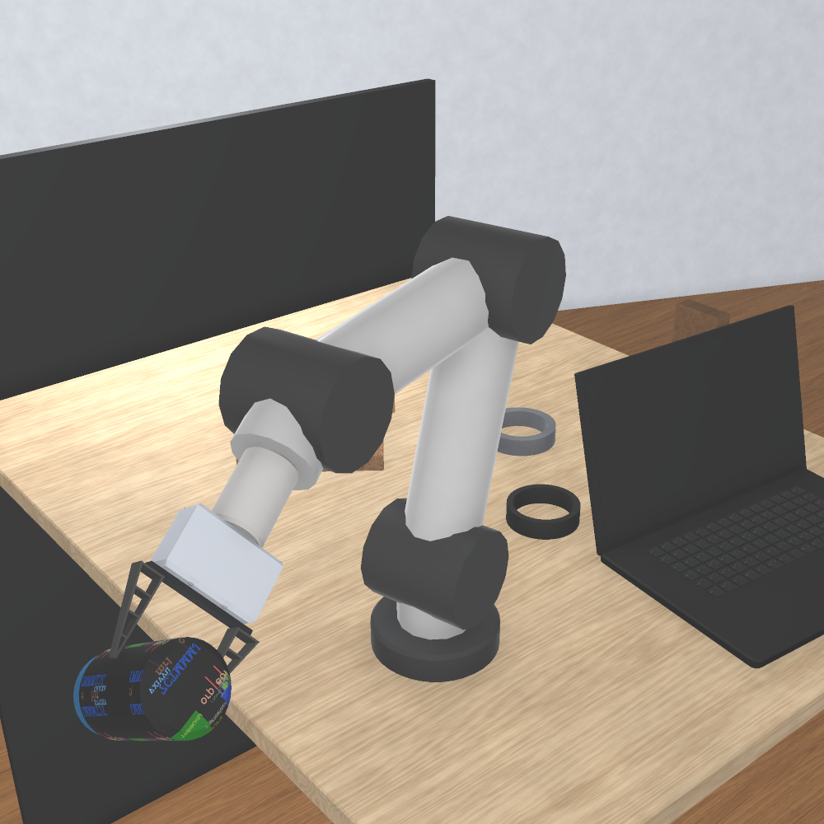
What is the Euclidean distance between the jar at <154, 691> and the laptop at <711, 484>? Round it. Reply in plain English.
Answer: Somewhere around 0.9 m.
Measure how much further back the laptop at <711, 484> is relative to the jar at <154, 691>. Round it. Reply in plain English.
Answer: Around 0.6 m deeper.
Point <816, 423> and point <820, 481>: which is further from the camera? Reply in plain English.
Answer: Point <816, 423> lies farther out.
